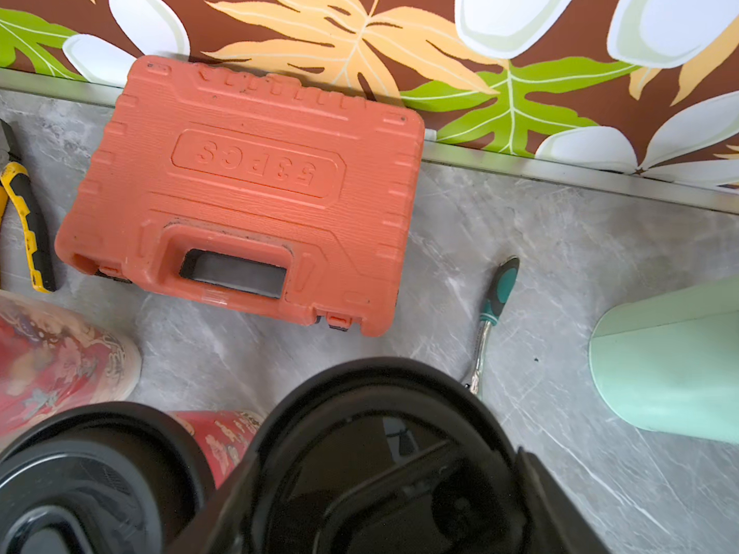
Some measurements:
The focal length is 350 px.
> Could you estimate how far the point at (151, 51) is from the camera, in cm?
34.1cm
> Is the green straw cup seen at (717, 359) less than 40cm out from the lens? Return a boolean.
True
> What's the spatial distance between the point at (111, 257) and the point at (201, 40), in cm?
20.0cm
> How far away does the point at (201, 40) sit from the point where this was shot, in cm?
32.0cm
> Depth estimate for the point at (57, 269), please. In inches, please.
12.5in
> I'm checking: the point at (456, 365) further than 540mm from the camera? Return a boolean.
False
